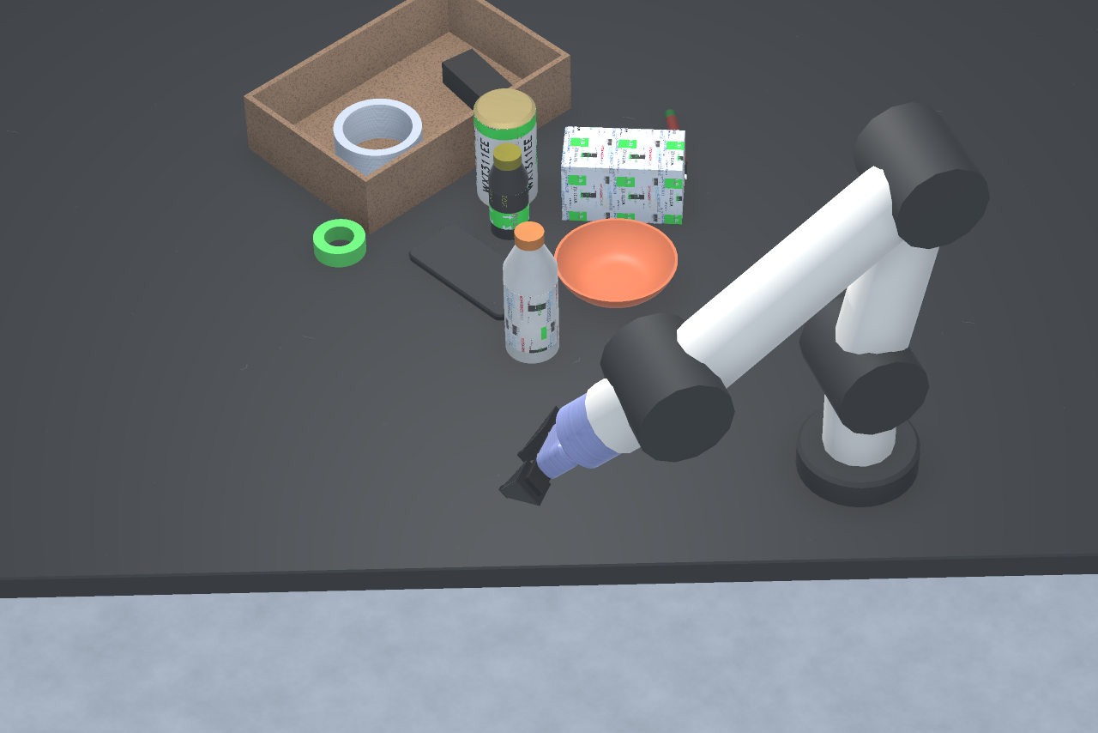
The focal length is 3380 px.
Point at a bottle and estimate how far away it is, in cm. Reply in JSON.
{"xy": [508, 191], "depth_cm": 355.5}
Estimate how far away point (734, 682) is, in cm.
401.8
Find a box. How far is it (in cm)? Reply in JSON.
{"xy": [623, 174], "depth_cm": 357.2}
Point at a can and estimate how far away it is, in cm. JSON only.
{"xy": [504, 126], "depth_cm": 355.2}
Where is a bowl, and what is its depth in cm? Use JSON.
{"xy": [616, 262], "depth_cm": 356.9}
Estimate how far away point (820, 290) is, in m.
3.064
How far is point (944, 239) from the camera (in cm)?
310.2
